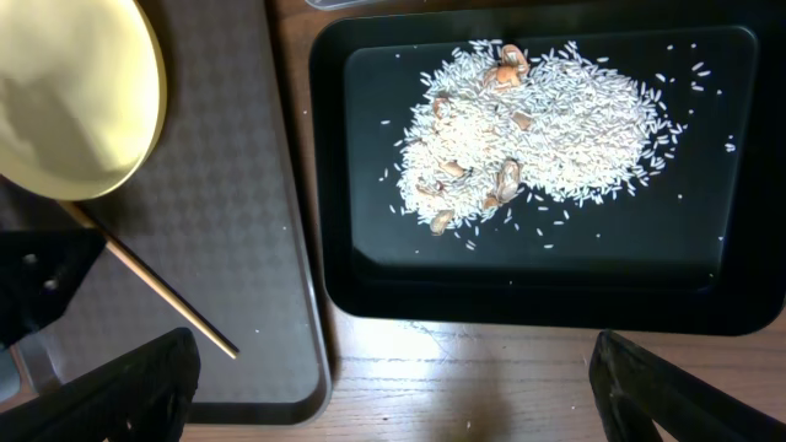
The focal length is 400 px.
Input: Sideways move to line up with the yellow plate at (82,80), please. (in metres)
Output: 0.235 left
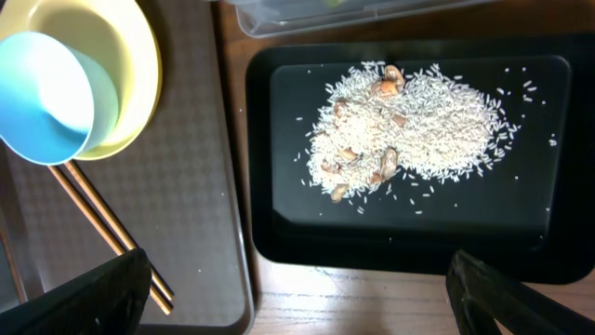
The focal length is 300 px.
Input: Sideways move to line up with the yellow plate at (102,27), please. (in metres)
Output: 0.194 left
